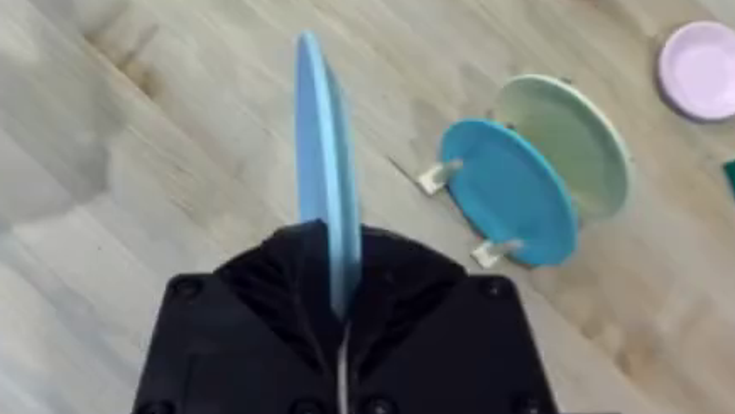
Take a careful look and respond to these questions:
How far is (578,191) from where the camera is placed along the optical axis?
16.89 inches

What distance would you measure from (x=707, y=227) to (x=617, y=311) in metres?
0.101

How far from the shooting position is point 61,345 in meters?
0.430

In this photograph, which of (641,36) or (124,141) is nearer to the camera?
(124,141)

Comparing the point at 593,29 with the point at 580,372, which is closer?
the point at 580,372

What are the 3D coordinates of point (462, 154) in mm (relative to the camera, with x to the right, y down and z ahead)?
(64, -36, 424)

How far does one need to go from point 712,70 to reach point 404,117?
0.826 ft

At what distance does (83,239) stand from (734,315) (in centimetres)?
49.6

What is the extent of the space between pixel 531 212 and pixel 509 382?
28.9cm

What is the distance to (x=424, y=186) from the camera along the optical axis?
461mm

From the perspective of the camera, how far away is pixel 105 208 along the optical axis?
0.445 meters

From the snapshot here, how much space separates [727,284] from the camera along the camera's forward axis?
0.497 m

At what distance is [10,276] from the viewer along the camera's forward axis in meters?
0.431

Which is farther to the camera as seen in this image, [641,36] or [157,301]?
[641,36]

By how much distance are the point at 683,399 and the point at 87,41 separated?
527mm

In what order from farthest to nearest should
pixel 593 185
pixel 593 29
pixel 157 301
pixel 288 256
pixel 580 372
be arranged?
pixel 593 29 → pixel 580 372 → pixel 157 301 → pixel 593 185 → pixel 288 256

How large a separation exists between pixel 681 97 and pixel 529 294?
0.199 m

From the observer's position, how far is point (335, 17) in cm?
48.4

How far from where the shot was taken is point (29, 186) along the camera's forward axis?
1.445 feet

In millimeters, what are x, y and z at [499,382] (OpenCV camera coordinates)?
(26, 35, 124)

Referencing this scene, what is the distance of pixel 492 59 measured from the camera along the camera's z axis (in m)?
0.495

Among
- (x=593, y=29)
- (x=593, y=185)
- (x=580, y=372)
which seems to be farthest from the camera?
(x=593, y=29)

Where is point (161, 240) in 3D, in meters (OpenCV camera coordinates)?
(-0.151, 0.025, 0.447)
